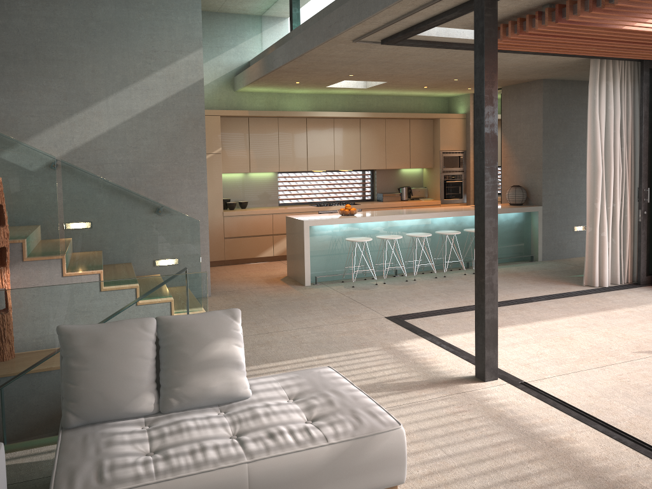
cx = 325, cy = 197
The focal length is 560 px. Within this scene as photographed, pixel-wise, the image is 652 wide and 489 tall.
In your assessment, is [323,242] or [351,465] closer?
[351,465]

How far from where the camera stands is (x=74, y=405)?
2774 millimetres

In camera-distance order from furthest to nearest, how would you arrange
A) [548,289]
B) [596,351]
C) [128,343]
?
1. [548,289]
2. [596,351]
3. [128,343]

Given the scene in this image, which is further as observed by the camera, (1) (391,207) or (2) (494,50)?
(1) (391,207)

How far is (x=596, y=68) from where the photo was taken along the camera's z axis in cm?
714

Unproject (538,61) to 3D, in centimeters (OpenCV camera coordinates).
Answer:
(279, -178, 738)

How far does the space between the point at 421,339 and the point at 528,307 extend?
179cm

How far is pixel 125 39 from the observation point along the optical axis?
6681 mm

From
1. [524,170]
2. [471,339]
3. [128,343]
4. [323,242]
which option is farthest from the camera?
[524,170]

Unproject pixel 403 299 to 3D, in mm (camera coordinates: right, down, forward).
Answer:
(949, 1244, 6843)

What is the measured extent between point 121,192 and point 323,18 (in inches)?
107

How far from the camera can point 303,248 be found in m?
7.69

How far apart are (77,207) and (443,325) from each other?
3810mm

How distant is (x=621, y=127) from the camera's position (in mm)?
7352

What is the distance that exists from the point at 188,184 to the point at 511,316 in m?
4.11

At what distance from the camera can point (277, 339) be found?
5.39m

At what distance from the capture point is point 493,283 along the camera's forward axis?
4.24 m

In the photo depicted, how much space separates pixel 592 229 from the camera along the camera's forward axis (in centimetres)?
728

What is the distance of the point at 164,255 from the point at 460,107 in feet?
24.0

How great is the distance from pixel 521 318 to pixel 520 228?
3.47 metres

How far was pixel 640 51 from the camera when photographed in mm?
5889

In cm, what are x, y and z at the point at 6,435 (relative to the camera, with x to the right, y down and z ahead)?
(-190, 141, 333)

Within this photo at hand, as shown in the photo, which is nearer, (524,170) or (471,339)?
(471,339)
